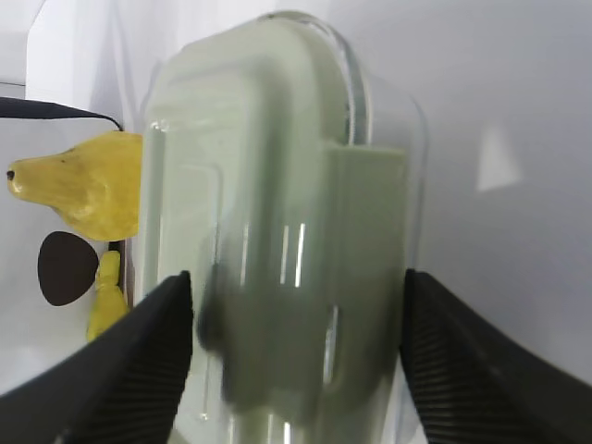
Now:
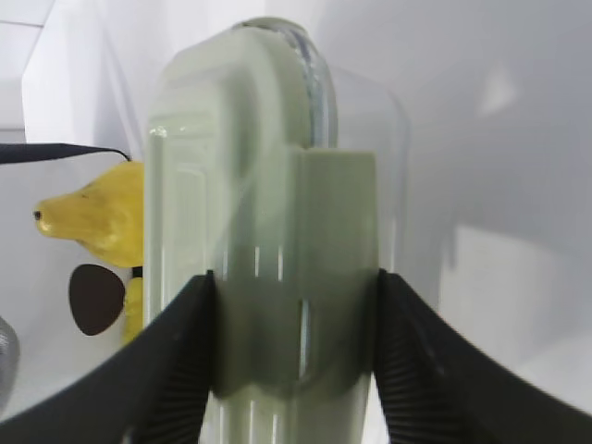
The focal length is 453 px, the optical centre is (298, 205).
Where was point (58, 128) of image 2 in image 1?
[56, 88]
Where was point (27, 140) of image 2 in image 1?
[26, 95]
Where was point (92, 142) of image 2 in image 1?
[88, 106]
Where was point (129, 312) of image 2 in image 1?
[100, 286]
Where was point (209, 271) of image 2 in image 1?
moved
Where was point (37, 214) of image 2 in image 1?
[10, 173]
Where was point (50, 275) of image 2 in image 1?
[21, 238]
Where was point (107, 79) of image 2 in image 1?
[109, 42]
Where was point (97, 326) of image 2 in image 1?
[65, 297]
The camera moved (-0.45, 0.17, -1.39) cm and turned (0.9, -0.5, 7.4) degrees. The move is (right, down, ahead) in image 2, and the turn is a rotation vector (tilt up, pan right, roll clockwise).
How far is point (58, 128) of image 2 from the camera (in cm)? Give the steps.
In image 1: (56, 88)
Lens distortion: small
Without the rotation = (56, 88) rotated by (-0.9, 0.5, -7.4) degrees = (49, 128)
Shift in x = 49 − 58 = -9 px, too small to triangulate
Depth by eye ≈ 61.6 cm
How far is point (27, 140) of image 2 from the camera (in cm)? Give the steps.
In image 1: (26, 95)
Lens distortion: small
Without the rotation = (26, 95) rotated by (-0.9, 0.5, -7.4) degrees = (21, 138)
Shift in x = 21 − 27 = -6 px, too small to triangulate
Depth by eye ≈ 84.2 cm
